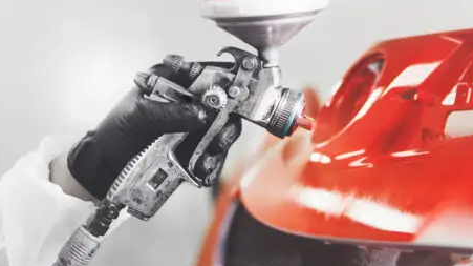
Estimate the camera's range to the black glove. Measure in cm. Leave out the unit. 109.0
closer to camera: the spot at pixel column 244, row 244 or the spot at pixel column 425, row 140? spot at pixel column 425, row 140
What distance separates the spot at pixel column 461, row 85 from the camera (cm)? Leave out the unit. 111.7
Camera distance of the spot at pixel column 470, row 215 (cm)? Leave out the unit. 99.3
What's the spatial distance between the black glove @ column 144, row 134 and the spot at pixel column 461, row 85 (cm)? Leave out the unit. 28.4
